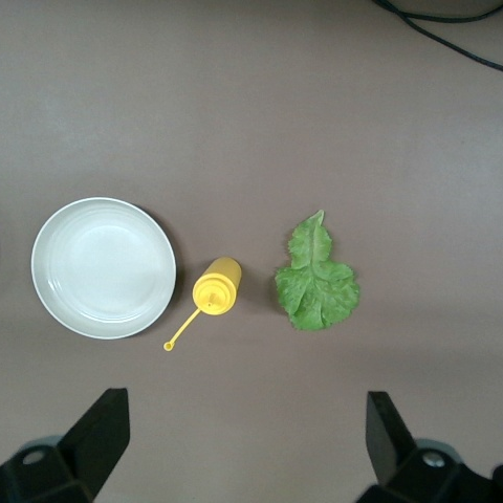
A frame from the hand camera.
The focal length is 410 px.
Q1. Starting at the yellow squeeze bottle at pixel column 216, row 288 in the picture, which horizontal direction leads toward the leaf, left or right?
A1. Right.

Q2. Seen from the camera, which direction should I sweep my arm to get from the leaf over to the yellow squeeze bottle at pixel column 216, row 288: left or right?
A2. Left.

